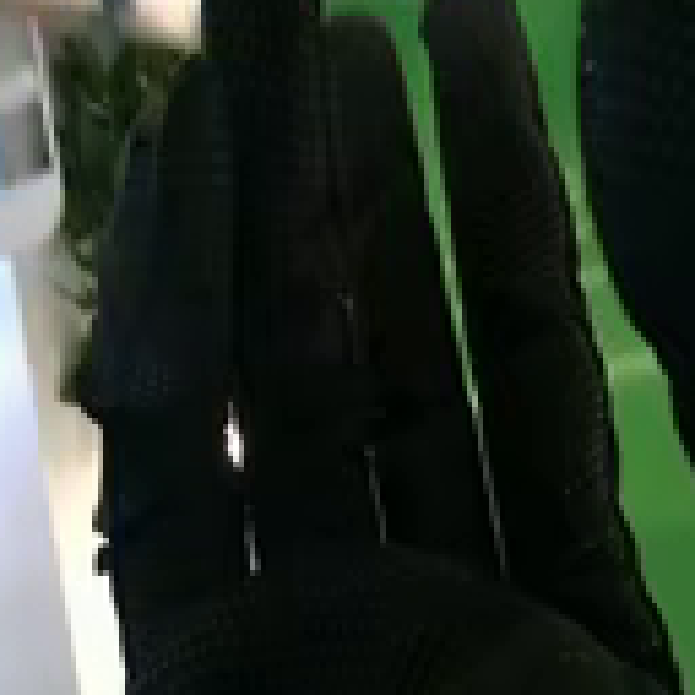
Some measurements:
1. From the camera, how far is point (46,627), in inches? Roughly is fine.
114
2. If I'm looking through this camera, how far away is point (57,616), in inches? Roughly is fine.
114
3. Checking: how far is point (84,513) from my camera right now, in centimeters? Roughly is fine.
306
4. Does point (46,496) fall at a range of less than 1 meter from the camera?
Nope.
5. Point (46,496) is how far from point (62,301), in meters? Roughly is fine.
0.51
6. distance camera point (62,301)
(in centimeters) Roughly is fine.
294
